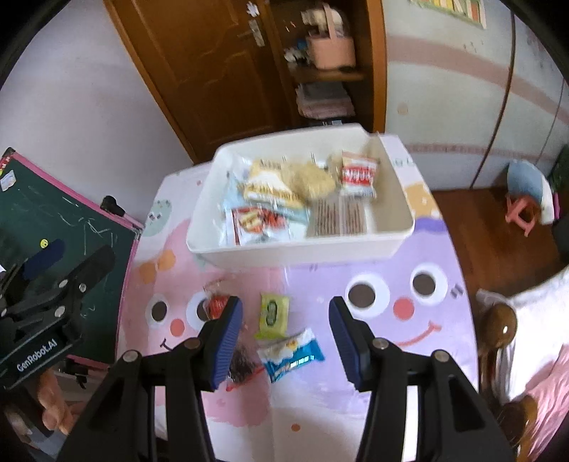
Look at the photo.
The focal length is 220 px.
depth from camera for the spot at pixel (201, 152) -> The camera is 62 inches from the spot at pixel (201, 152).
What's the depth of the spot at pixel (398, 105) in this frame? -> 26 inches from the camera.
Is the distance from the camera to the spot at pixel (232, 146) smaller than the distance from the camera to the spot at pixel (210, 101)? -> Yep.
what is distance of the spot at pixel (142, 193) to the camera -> 41 inches.
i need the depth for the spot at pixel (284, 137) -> The spot at pixel (284, 137) sits about 15 inches away.
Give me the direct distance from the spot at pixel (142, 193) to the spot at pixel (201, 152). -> I get 28 inches.
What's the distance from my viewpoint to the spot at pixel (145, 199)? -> Estimated at 42 inches.
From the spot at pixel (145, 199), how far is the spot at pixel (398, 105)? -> It's about 55 inches.
